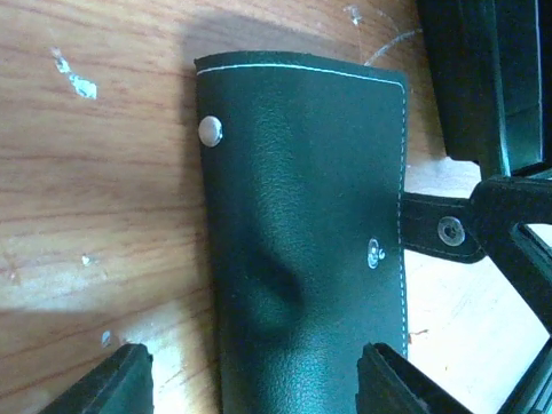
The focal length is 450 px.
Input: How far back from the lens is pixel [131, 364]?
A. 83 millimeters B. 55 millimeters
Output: A
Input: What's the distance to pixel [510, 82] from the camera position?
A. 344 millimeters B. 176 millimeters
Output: B
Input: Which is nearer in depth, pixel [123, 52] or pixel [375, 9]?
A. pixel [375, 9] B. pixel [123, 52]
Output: B
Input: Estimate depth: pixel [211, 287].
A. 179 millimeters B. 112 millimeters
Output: B
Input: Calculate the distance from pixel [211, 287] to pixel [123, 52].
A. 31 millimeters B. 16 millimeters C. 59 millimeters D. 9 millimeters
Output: C
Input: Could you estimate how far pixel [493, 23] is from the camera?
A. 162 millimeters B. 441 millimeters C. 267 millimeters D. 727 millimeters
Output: A
